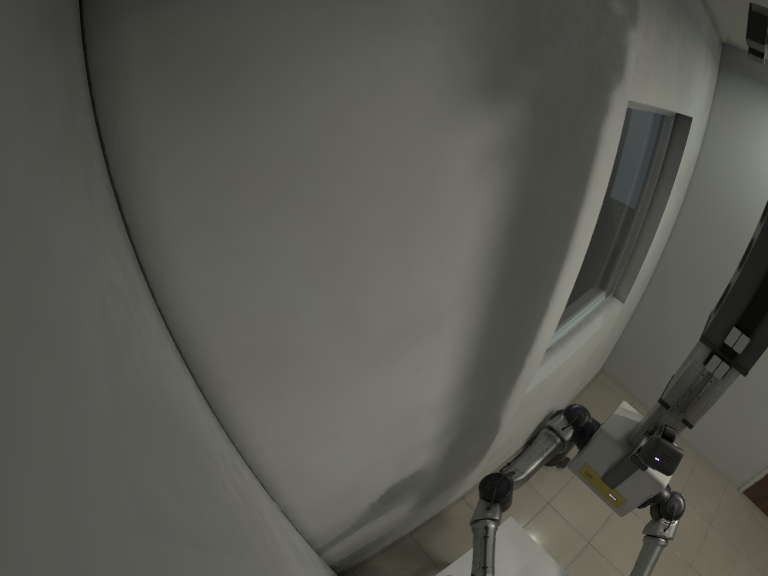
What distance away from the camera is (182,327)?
13.41 inches

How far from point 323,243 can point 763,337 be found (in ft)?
2.831

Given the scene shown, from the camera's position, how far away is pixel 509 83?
1.366 ft

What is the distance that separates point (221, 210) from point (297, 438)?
42.5 cm

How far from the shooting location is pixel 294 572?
323mm

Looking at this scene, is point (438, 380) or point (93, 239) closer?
point (93, 239)

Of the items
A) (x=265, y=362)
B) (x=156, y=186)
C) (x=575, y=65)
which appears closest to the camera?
(x=156, y=186)

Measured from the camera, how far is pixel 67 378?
77 millimetres

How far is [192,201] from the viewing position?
0.929ft

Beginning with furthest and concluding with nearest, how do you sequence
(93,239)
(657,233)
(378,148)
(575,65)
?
(657,233), (575,65), (378,148), (93,239)

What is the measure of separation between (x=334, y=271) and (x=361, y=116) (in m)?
0.182

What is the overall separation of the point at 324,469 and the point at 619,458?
0.862 meters

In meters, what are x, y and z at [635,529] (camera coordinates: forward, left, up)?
(1.587, -1.659, -1.593)

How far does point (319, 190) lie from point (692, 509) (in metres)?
3.128

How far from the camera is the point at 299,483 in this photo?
0.670 m

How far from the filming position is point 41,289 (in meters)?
0.076

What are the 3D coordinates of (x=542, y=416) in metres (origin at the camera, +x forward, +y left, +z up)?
(1.974, -0.974, -0.789)

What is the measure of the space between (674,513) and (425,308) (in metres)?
1.035

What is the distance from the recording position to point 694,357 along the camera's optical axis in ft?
2.008

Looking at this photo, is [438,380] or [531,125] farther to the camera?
[438,380]

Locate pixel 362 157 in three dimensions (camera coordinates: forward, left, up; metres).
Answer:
(0.362, 0.023, 0.137)

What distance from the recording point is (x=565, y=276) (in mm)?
895

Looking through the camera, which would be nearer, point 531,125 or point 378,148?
point 378,148
